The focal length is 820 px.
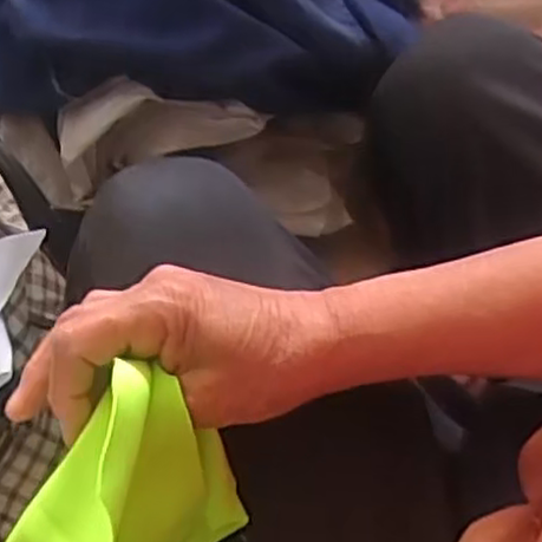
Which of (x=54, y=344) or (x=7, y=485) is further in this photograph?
(x=7, y=485)

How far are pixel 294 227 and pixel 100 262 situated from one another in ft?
1.416

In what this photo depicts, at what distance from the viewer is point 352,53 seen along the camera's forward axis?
69.7 cm

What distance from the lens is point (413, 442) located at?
407 mm

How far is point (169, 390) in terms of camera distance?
0.324 metres

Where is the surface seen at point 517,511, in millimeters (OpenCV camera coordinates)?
(98, 95, 349)

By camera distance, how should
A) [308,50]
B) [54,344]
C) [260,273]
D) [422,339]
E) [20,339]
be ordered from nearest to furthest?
[54,344]
[422,339]
[260,273]
[20,339]
[308,50]

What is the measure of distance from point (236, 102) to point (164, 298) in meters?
0.424

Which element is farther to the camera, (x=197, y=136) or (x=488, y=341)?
(x=197, y=136)

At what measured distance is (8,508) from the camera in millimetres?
533

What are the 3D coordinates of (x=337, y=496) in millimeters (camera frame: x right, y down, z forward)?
(29, 102, 392)

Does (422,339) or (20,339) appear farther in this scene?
(20,339)

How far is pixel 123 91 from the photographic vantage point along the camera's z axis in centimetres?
70.8

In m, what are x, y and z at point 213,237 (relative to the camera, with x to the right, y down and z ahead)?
(-0.030, -0.017, 0.425)

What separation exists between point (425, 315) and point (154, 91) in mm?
428

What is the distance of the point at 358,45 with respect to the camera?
703 mm

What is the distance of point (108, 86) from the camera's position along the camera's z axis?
2.352 feet

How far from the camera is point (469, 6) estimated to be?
0.844 meters

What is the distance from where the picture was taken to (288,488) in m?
0.399

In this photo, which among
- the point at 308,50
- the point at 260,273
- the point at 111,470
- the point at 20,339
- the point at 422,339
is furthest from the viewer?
the point at 308,50

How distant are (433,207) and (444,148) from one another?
0.167 ft

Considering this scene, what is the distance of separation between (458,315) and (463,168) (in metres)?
0.194
